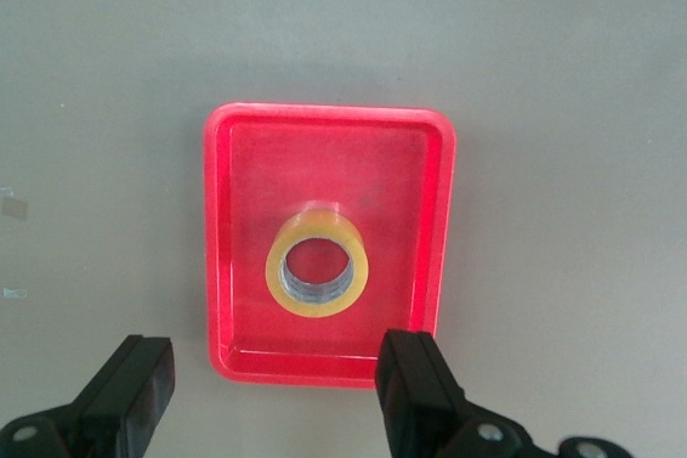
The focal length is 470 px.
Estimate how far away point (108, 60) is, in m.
0.514
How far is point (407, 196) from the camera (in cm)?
53.4
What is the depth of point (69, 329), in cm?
59.5
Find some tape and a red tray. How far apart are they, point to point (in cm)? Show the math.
Tape: pixel (310, 300), depth ≈ 52.7 cm
Red tray: pixel (372, 164), depth ≈ 52.7 cm
Gap across the image ≈ 16.7 cm
Depth gap = 52.7 - 52.7 = 0.0 cm
Total distance = √(gap across the image² + depth gap²) = √(16.7² + 0.0²) = 16.7 cm
